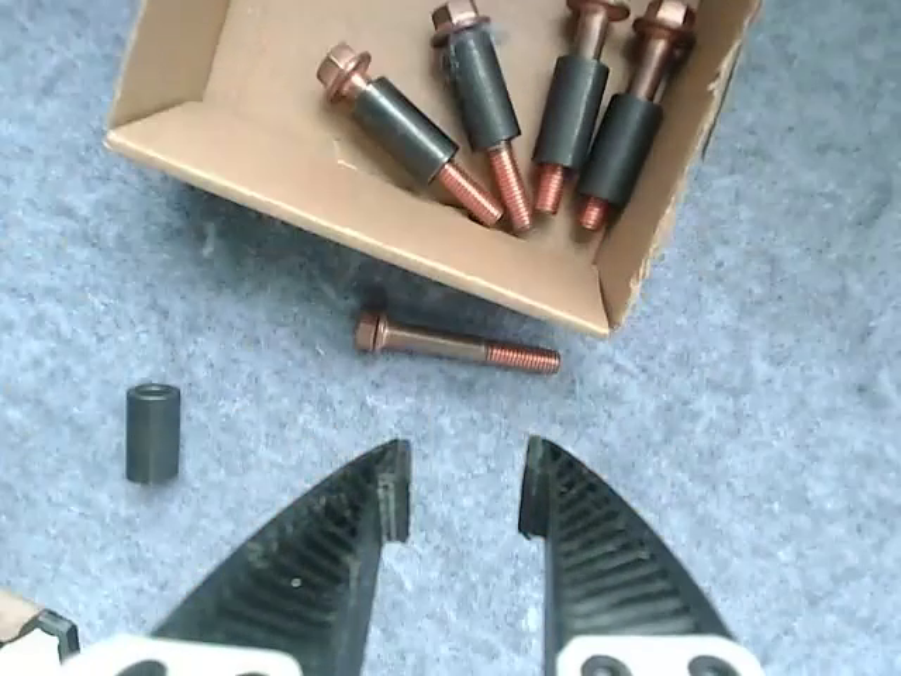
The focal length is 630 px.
**How long is the dark cylindrical metal sleeve seen at (386, 113) in reality, in millimetres?**
33 millimetres

